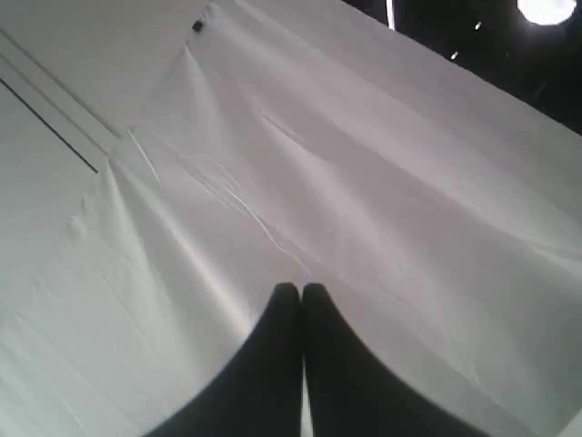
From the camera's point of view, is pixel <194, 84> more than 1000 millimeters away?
No
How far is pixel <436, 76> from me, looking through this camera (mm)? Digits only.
647
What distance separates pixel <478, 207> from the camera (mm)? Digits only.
624
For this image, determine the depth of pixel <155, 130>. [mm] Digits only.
699
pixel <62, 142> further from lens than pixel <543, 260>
Yes
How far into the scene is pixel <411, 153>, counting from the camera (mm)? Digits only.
648
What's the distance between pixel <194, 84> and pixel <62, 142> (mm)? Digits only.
232
